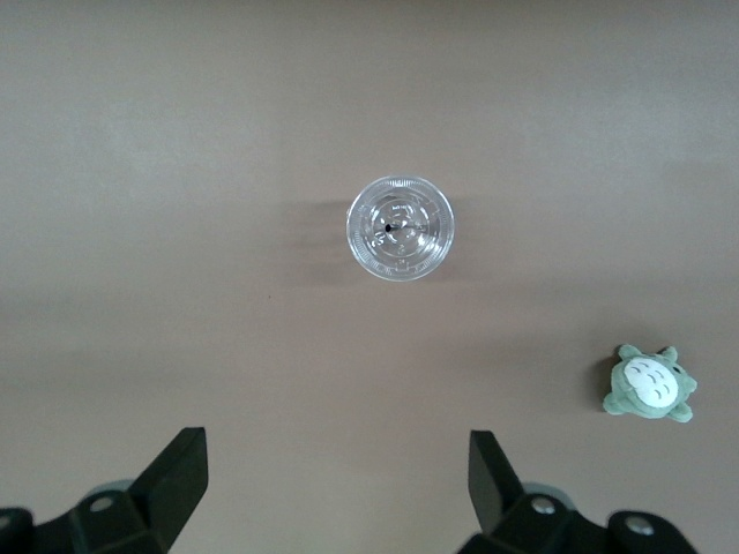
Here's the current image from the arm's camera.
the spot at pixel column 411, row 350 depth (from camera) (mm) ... 585
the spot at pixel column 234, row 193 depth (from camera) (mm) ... 542
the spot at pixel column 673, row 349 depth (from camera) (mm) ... 587
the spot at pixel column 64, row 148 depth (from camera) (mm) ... 527
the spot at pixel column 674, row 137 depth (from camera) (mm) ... 541
